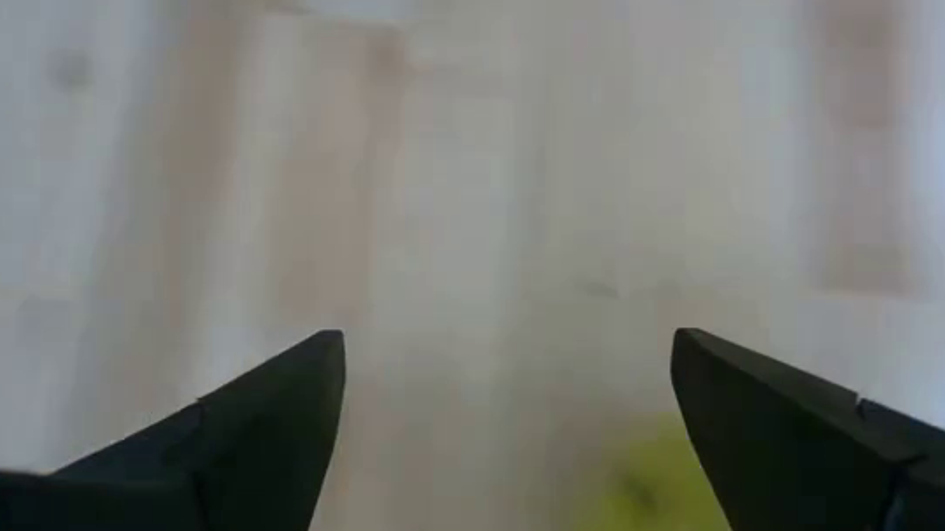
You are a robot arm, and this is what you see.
tcp to the apple at pixel (654, 496) along the approach axis, how far
I need it in cm.
About 3.5 centimeters.
To line the hand up with the apple at pixel (654, 496), how far left or right, and how far up or down? I need it in cm.
Right: 4.5 centimeters, down: 6.7 centimeters.
